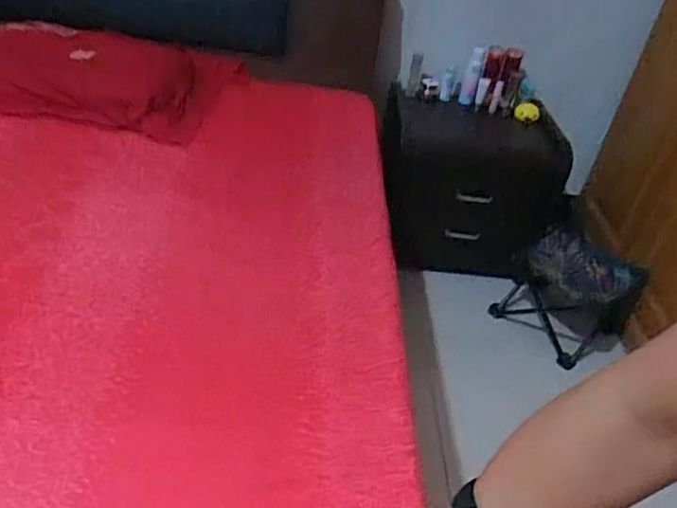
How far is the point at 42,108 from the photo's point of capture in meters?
1.417

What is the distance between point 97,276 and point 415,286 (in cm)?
115.5

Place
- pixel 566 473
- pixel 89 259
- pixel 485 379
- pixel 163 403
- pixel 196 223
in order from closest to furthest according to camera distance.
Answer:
1. pixel 566 473
2. pixel 163 403
3. pixel 89 259
4. pixel 196 223
5. pixel 485 379

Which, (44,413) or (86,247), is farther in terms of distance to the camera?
(86,247)

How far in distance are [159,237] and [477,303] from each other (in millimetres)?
1094

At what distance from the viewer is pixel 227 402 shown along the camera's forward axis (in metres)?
0.781

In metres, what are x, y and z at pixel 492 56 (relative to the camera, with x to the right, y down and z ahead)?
(0.509, -0.652, 1.921)

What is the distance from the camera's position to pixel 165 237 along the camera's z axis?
108.9cm

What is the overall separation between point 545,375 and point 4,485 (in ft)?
4.716

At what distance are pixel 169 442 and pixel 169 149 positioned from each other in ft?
2.401

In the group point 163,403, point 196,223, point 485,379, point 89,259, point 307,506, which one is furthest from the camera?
point 485,379

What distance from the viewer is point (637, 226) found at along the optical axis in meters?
1.677

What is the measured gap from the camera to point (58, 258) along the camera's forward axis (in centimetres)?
97.7

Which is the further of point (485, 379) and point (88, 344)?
point (485, 379)

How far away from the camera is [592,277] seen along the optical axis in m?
1.678

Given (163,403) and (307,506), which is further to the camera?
(163,403)

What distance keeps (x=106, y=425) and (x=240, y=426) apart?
0.165m

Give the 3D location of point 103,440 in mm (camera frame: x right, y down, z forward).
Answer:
(-287, 227, 710)

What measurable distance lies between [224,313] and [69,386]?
0.783 feet

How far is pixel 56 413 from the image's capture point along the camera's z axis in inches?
29.05

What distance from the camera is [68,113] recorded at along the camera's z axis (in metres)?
1.371

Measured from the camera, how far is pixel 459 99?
2.002 metres

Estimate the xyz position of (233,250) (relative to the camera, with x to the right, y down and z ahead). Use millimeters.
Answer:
(-193, -6, 1070)
